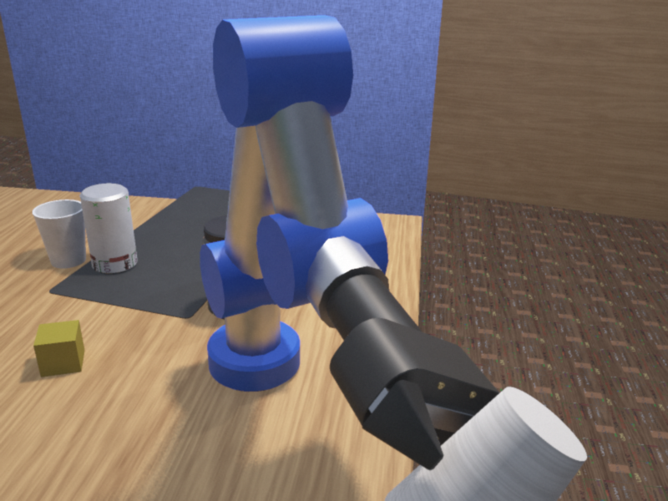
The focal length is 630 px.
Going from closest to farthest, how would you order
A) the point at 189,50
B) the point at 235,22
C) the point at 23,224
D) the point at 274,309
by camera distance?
the point at 235,22 → the point at 274,309 → the point at 23,224 → the point at 189,50

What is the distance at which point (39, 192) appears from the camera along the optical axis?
4.042 ft

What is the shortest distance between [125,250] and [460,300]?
6.277 feet

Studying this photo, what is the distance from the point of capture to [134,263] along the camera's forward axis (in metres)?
0.958

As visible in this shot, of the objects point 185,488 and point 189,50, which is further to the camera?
point 189,50

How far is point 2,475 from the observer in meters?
0.594

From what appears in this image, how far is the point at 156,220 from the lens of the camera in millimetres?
1121

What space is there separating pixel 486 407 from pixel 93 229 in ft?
2.299

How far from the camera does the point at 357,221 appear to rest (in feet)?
1.761

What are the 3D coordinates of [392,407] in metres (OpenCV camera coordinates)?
(0.034, 0.091, 0.368)

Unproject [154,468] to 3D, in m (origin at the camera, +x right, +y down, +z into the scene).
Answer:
(-0.171, 0.208, 0.605)

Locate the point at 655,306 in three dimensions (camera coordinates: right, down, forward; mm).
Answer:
(1336, 230, 2627)

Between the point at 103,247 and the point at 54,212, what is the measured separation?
0.122m

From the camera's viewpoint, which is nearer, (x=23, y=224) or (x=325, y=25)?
(x=325, y=25)

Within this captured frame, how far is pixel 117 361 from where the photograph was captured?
2.470 ft

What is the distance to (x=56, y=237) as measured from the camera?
92.7cm

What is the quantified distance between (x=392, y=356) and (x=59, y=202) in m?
0.753

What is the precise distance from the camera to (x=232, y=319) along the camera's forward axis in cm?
69.5

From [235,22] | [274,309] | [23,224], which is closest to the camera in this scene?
[235,22]

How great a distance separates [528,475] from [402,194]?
1.193 metres

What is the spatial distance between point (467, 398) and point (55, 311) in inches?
24.91

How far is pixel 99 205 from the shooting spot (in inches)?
34.92
